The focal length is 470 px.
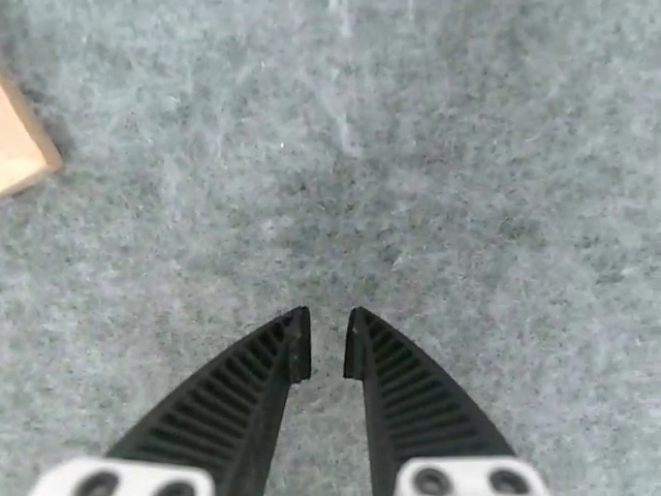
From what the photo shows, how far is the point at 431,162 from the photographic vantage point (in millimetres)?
138

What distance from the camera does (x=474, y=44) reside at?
0.440 feet

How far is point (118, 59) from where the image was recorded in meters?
0.130

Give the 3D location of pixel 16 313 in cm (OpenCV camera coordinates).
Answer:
(-9.0, 2.1, 13.7)

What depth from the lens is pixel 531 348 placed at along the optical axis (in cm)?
14.6

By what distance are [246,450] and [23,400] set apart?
0.310 feet

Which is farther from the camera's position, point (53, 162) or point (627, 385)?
point (627, 385)

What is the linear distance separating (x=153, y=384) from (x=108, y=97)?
8.4 centimetres

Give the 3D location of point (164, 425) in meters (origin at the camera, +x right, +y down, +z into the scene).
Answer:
(-0.030, 0.034, 0.088)

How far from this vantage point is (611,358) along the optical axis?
0.148 metres

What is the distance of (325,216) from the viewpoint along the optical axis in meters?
0.138

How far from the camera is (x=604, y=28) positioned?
0.136 meters

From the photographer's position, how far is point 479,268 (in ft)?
0.468

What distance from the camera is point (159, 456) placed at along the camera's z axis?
81 mm

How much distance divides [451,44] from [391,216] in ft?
0.168

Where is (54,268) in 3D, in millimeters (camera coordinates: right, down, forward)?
(-79, 7, 136)

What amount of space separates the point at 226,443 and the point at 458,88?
0.111 meters

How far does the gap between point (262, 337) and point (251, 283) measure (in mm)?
27

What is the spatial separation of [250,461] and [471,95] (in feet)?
0.366
